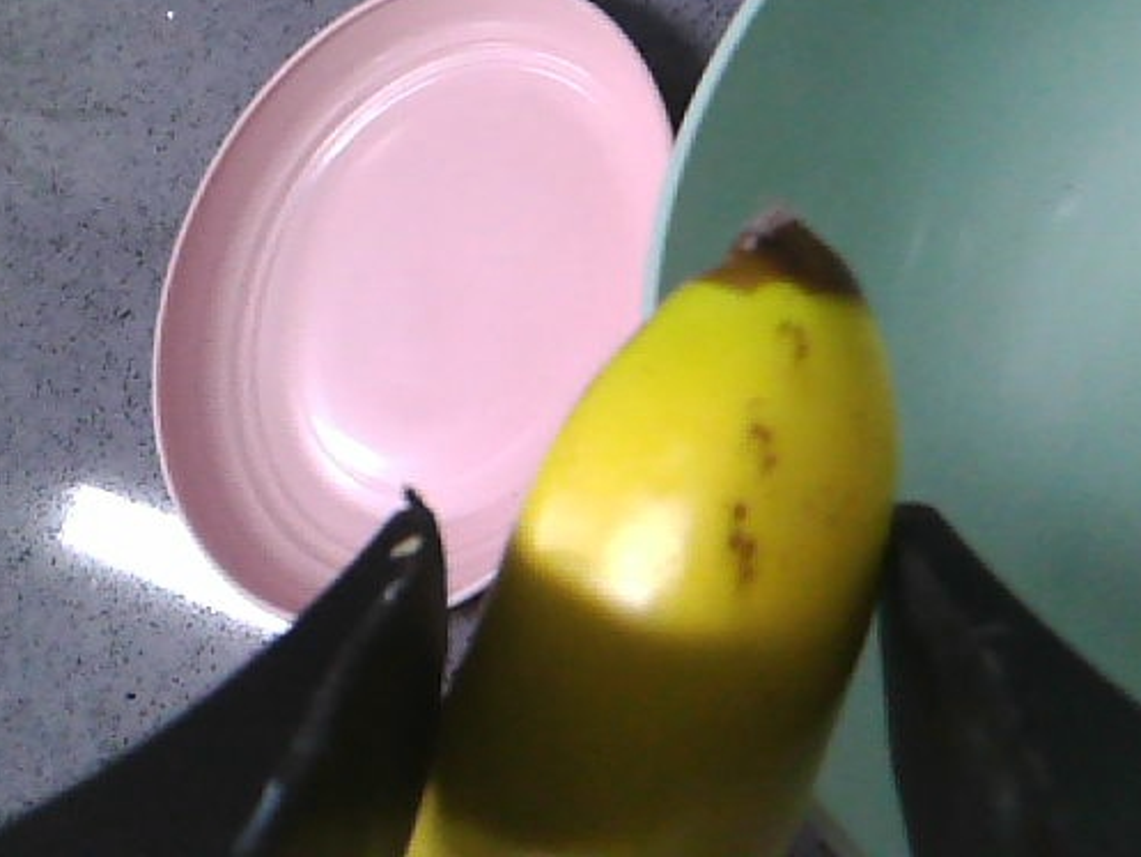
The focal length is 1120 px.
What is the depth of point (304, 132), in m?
0.38
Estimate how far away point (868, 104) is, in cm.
21.9
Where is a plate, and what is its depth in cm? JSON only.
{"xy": [409, 265], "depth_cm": 34.5}
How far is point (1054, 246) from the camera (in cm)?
23.5
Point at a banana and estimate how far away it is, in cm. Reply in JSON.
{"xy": [639, 708], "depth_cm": 9.8}
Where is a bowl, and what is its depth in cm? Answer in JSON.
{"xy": [1057, 63], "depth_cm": 22.7}
